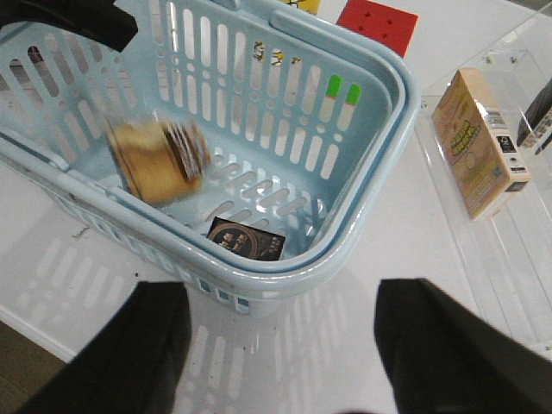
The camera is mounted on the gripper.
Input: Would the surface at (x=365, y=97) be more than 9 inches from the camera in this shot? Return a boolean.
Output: true
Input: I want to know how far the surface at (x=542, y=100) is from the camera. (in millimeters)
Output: about 414 millimeters
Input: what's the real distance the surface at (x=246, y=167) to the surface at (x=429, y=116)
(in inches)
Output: about 9.9 inches
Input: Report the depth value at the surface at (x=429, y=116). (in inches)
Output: about 21.7 inches
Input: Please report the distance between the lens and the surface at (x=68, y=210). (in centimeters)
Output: about 41.2 centimeters
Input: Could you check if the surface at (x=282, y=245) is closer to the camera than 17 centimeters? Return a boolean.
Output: false
